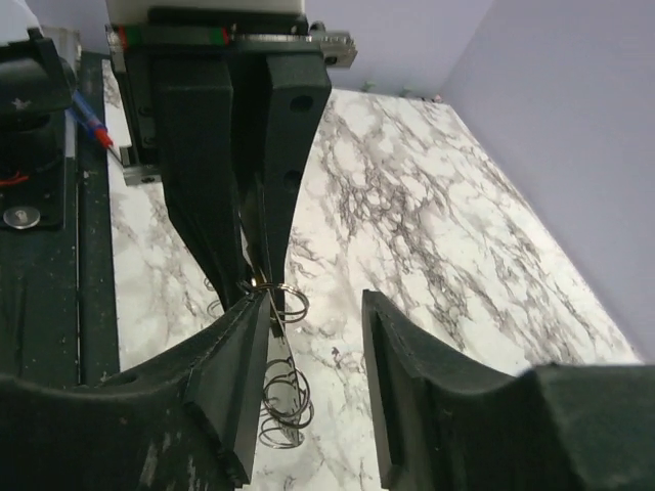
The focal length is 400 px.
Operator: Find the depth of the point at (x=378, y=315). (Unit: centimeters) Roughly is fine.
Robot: 12 centimeters
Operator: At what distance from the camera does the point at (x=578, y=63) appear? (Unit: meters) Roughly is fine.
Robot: 0.68 meters
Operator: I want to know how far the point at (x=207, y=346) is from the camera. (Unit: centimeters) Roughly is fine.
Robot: 9 centimeters
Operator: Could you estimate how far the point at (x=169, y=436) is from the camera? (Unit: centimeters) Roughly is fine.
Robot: 7 centimeters
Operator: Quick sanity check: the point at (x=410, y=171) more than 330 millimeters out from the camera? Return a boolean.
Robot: True
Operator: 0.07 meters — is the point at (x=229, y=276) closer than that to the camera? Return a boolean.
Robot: False
